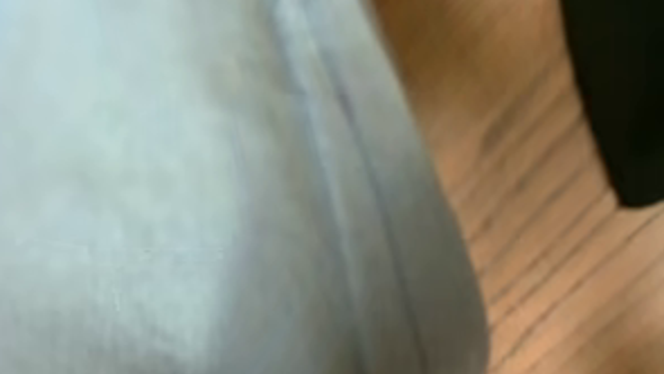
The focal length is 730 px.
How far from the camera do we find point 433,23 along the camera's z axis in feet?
0.78

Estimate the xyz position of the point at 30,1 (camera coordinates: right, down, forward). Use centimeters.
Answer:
(-8.9, -5.5, 22.2)

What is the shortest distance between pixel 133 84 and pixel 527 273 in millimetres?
149

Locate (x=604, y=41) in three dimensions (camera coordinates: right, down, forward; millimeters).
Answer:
(86, -45, 226)

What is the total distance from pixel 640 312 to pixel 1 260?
0.21 m

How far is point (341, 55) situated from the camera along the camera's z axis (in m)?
0.19

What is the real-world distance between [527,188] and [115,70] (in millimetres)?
139

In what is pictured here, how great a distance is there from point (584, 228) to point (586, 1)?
0.08 meters

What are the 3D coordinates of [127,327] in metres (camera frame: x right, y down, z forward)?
(-0.057, 0.039, 0.206)

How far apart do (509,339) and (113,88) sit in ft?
0.54

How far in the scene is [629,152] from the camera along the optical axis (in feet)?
0.77

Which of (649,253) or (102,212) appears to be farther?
(649,253)

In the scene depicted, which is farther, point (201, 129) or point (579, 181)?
point (579, 181)

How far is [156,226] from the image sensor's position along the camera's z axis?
0.20 m

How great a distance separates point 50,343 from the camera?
21.4cm

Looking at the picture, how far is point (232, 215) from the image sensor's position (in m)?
0.20

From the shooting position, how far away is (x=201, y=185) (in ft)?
0.66

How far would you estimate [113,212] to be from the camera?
0.21m

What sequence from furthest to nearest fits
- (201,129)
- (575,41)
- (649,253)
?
1. (649,253)
2. (575,41)
3. (201,129)

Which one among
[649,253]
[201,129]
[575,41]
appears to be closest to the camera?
[201,129]

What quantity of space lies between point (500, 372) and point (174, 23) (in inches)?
6.84

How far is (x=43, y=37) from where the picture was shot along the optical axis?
0.22 meters
